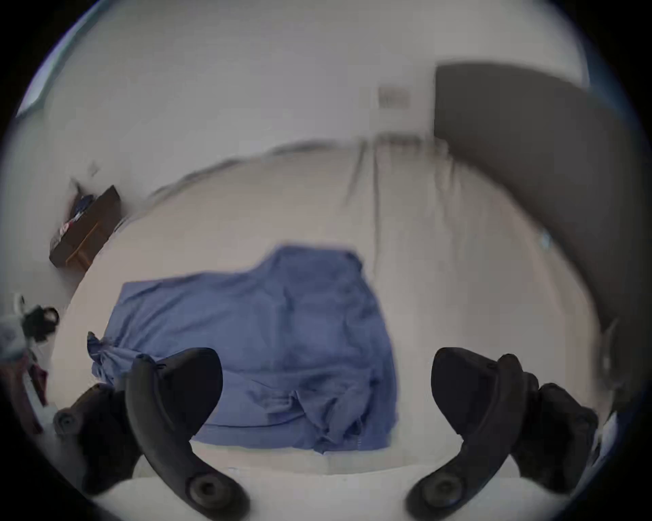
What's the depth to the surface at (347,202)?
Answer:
0.499 m.
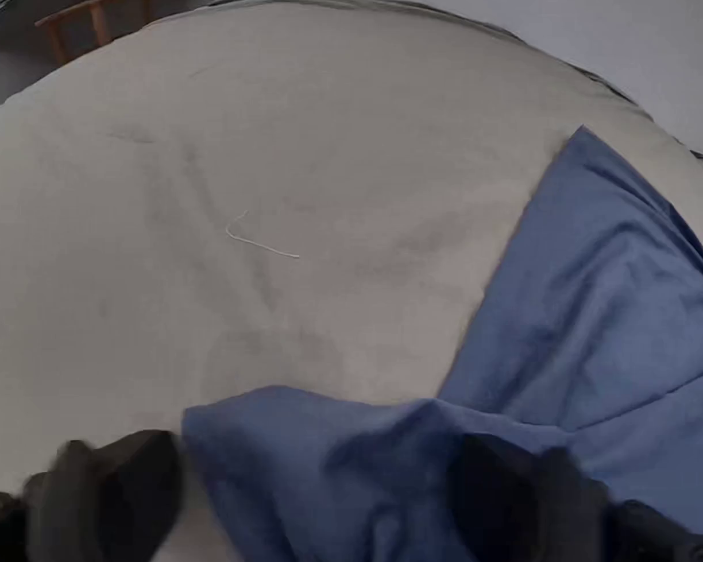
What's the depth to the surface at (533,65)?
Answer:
0.538 m.
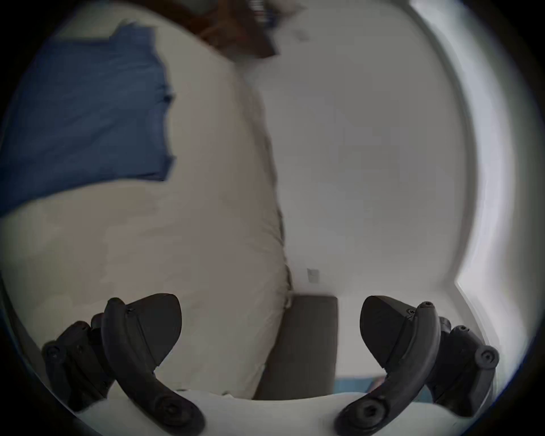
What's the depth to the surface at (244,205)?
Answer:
0.676 m.
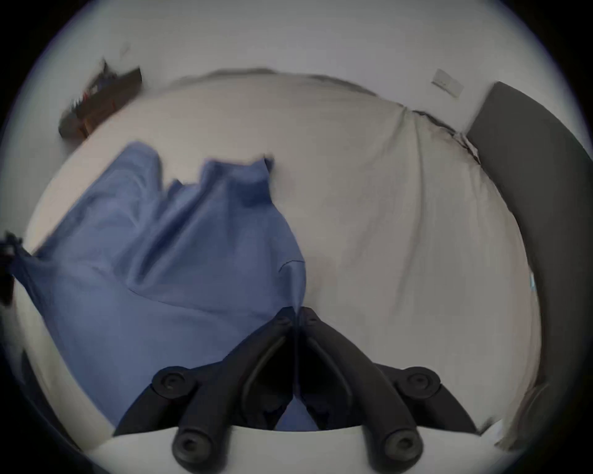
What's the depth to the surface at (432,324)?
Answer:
0.138 m.
